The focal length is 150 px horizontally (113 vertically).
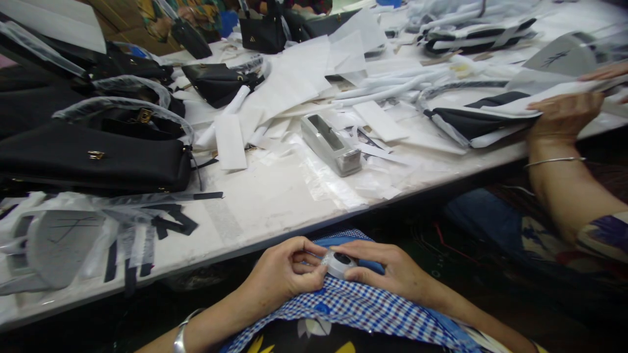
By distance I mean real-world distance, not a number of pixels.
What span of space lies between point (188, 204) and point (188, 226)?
0.077 metres

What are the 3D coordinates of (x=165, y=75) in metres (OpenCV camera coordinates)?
(-0.701, -0.654, 0.736)

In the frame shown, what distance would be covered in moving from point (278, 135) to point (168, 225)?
42.1cm

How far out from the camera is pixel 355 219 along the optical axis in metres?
0.942

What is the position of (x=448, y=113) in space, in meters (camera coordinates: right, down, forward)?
(0.353, -0.214, 0.386)

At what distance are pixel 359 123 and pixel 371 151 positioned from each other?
12.8 centimetres

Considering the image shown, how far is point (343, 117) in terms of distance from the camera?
45.9 centimetres

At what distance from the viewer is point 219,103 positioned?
524 millimetres

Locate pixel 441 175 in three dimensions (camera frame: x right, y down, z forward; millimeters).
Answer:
(310, -6, 358)

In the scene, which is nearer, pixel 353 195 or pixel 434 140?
pixel 353 195

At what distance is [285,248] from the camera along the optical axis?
0.211 meters

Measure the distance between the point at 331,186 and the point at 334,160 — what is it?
0.085m

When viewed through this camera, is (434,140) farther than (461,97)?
No

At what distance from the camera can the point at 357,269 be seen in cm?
19.8

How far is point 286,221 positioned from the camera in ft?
1.140

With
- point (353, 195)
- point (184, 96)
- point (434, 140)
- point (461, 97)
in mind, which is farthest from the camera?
point (184, 96)

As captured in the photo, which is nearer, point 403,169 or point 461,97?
point 403,169

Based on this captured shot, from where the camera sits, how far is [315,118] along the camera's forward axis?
39.5 cm

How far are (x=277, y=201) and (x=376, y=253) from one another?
25.1cm

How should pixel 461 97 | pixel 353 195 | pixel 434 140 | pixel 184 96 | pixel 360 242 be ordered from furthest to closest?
pixel 184 96, pixel 461 97, pixel 434 140, pixel 353 195, pixel 360 242

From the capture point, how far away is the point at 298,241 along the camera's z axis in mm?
224

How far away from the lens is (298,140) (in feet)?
1.534

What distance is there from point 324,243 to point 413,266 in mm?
219
